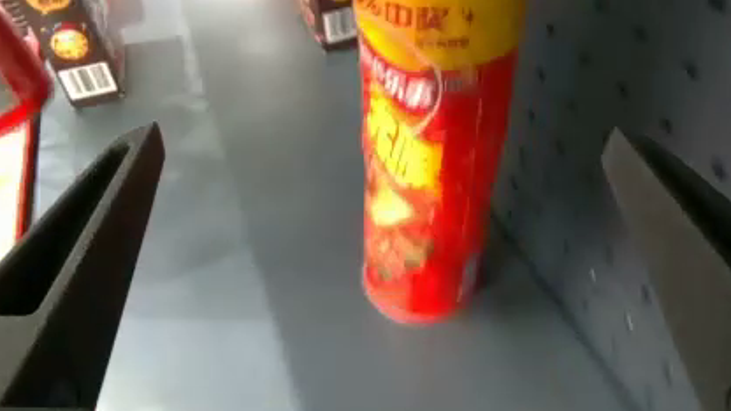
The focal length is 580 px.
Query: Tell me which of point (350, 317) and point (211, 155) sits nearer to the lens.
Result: point (350, 317)
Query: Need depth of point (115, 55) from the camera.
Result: approx. 17.9 inches
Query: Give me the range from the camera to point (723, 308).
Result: approx. 3.3 inches
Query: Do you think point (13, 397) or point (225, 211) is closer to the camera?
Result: point (13, 397)
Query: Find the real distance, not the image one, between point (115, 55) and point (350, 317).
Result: approx. 11.9 inches
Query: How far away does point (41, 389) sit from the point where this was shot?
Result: approx. 2.9 inches
